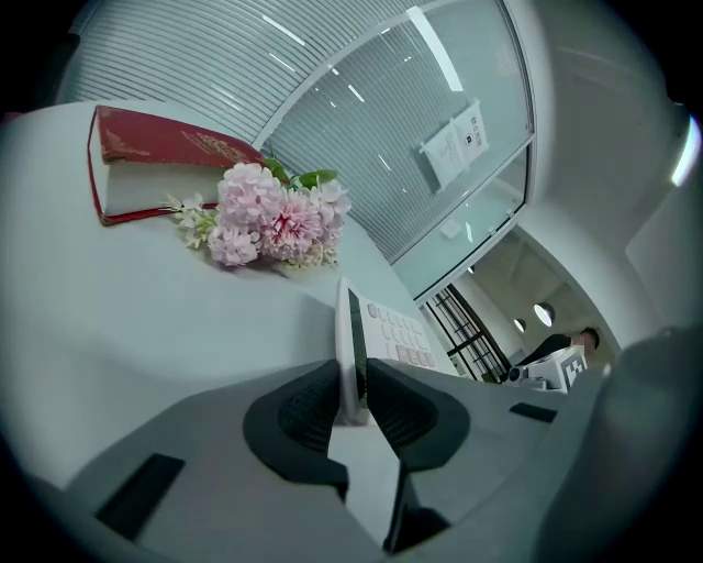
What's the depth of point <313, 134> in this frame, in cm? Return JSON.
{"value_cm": 52.5}
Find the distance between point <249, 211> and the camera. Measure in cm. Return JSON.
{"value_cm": 9.4}
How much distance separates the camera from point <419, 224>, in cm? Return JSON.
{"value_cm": 110.0}
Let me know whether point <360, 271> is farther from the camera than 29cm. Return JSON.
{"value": true}
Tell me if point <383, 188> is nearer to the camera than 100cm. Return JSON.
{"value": true}
